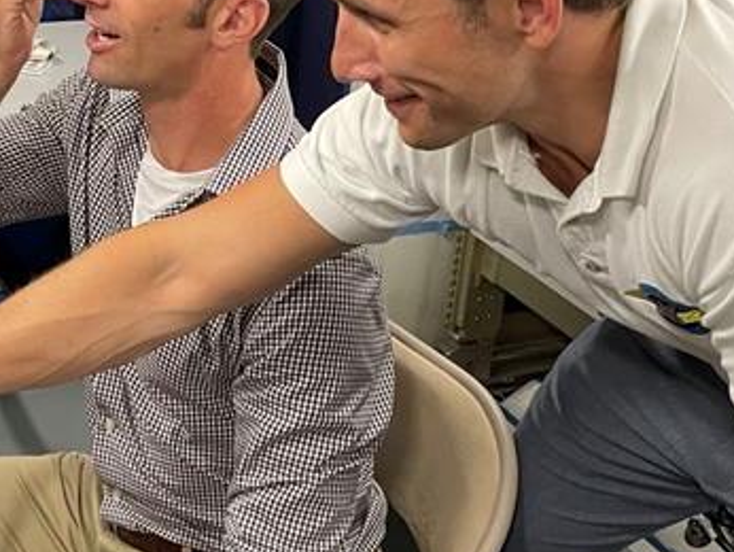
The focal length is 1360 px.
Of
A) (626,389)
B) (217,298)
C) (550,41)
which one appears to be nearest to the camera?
(550,41)

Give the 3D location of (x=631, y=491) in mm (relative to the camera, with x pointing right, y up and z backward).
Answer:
(289, -238, -1580)

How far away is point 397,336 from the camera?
1606 millimetres

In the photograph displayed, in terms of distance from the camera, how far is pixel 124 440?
1.52 meters

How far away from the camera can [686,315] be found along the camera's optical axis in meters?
1.24

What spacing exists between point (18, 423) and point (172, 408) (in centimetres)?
101

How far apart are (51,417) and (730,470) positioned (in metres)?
1.28

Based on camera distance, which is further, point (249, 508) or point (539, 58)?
point (249, 508)

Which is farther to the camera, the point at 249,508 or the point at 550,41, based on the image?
the point at 249,508

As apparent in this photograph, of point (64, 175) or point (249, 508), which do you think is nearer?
point (249, 508)

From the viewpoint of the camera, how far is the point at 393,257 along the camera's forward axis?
3118mm

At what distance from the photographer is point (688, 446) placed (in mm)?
1536

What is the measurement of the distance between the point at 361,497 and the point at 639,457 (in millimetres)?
340

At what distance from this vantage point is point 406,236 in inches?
124

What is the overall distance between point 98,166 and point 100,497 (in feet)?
1.30

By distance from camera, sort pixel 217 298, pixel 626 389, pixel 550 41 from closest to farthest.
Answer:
pixel 550 41 < pixel 217 298 < pixel 626 389

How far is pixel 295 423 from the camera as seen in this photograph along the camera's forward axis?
1341mm

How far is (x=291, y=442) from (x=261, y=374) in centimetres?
7

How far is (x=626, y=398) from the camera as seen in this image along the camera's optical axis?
1569mm

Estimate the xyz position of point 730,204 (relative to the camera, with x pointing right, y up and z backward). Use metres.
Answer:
(0.28, 0.06, -1.09)

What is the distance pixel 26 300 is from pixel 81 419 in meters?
1.12

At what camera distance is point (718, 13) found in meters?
1.15

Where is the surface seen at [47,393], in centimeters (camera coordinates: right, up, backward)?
(-58, -22, -245)
